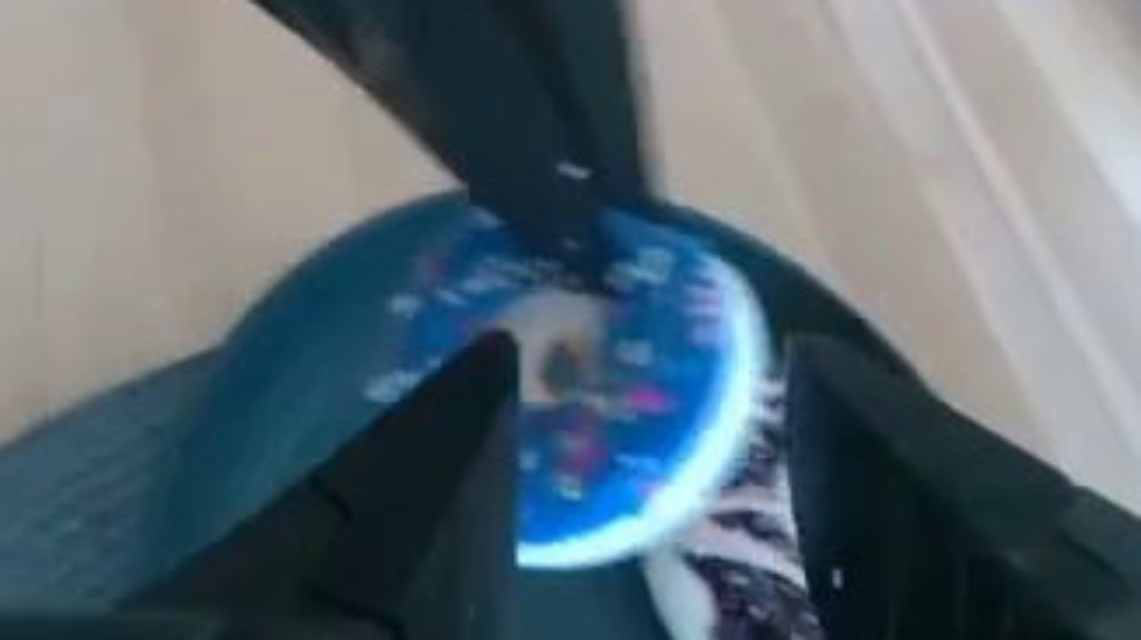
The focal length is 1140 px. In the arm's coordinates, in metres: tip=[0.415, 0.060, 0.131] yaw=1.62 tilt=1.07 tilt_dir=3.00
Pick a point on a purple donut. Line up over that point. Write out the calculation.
Purple donut: at (572, 379)
Spot straight below the gripper: (592, 490)
Gap right in the picture ~ -0.001 m
Gap up in the picture ~ 0.014 m
Picture right, in the arm's axes = (cos(yaw), sin(yaw)) = (cos(1.62), sin(1.62)) = (-0.049, 0.999)
Picture up, in the arm's axes = (-sin(yaw), cos(yaw)) = (-0.999, -0.049)
Move = gap right * picture right + gap up * picture up = -0.001 * (-0.049, 0.999) + 0.014 * (-0.999, -0.049) = (-0.014, -0.002) m
Target = tip + move = (0.415, 0.060) + (-0.014, -0.002) = (0.401, 0.058) m
Distance to move = sqrt((-0.014)**2 + (-0.002)**2) = 0.014 m
Lined up before moving (within 0.02 m)? 0.014 < 0.02, so yes
